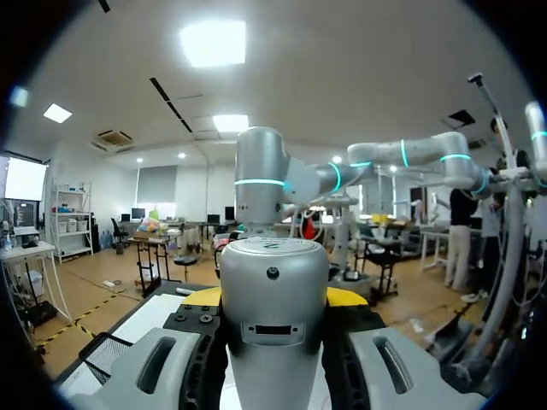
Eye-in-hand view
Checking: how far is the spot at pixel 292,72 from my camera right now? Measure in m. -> 1.64
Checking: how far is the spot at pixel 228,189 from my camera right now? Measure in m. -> 4.88
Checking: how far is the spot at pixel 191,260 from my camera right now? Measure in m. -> 2.14
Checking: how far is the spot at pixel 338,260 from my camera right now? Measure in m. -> 2.14
